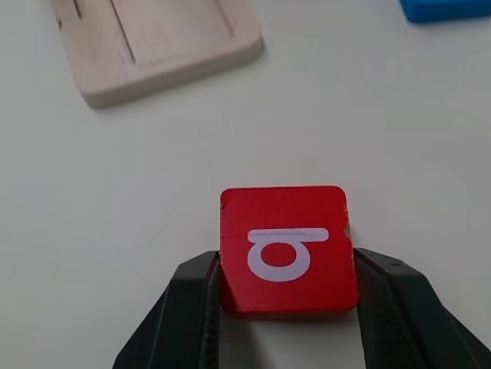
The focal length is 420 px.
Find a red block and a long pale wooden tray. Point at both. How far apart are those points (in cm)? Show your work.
Red block: at (288, 267), depth ≈ 9.4 cm
Long pale wooden tray: at (142, 31), depth ≈ 14.0 cm
Offset across the image ≈ 8.7 cm
Depth offset = 14.0 − 9.4 = 4.6 cm
Straight-line distance = √(offset across the image² + depth offset²) = √(8.7² + 4.6²) = 9.8 cm
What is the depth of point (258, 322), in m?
0.11
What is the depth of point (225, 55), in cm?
13.8
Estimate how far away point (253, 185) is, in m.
0.12
